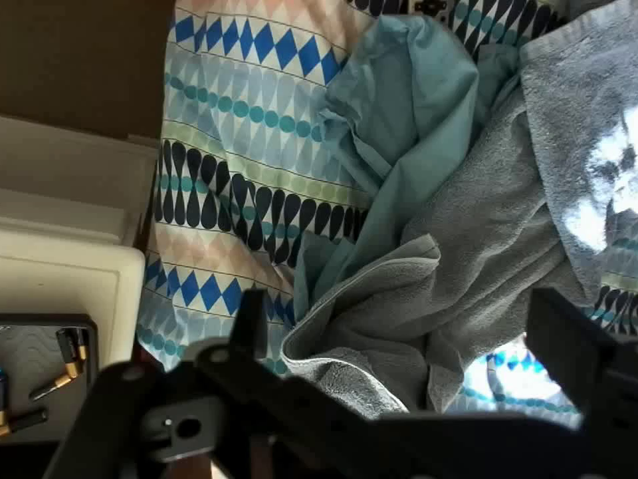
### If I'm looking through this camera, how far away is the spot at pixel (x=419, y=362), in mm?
542 mm from the camera.

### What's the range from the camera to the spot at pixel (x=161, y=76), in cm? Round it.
About 105 cm from the camera.

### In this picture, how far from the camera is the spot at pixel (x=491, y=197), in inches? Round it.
The spot at pixel (x=491, y=197) sits about 24 in away.

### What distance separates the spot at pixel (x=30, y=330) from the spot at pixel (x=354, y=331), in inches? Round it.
~13 in

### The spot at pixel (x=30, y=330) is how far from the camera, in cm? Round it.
Approximately 47 cm.

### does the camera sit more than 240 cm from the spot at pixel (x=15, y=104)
No

